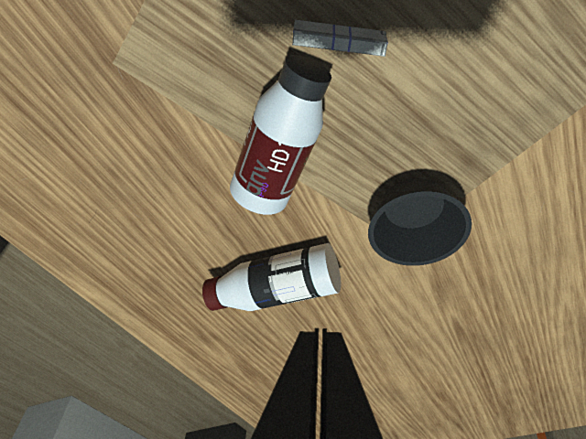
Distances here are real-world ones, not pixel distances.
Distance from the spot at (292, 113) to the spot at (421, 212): 15.5 cm
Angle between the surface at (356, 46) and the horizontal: 0 deg
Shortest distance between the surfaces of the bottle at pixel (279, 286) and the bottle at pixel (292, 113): 6.2 cm
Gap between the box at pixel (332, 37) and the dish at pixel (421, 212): 9.9 cm
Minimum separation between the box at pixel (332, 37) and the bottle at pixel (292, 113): 0.8 cm
